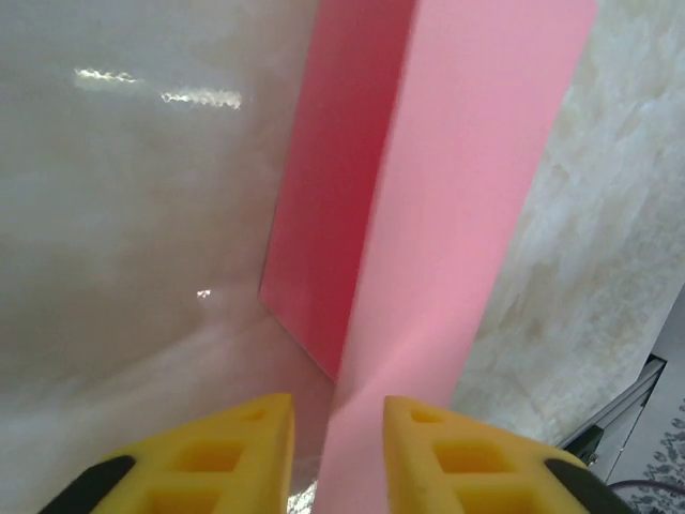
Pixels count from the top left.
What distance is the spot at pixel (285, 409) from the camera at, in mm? The spot at pixel (285, 409) is at a depth of 82 millimetres.
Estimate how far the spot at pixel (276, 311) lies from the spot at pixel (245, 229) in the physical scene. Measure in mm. As the crow flies, the spot at pixel (245, 229) to the spot at pixel (276, 311) is 22 millimetres.
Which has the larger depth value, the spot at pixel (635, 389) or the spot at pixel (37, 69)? Of the spot at pixel (635, 389) and the spot at pixel (37, 69), the more remote from the camera is the spot at pixel (635, 389).
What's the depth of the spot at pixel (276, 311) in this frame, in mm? In this image, the depth of the spot at pixel (276, 311) is roughly 107 millimetres.
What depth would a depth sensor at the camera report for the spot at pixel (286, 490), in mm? Along the camera's viewing axis, the spot at pixel (286, 490) is 85 millimetres out.
